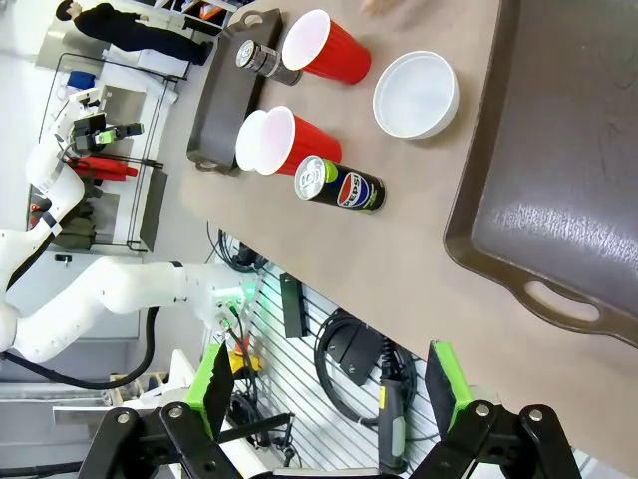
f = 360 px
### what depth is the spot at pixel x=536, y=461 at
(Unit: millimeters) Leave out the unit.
72

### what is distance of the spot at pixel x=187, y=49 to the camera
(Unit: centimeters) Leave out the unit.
272.6

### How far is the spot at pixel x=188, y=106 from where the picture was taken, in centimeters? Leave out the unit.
318.1

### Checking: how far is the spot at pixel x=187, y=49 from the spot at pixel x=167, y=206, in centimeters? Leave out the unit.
153.2

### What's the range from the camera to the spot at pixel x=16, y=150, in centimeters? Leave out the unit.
251.5

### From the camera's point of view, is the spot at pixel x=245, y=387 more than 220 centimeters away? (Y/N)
N.

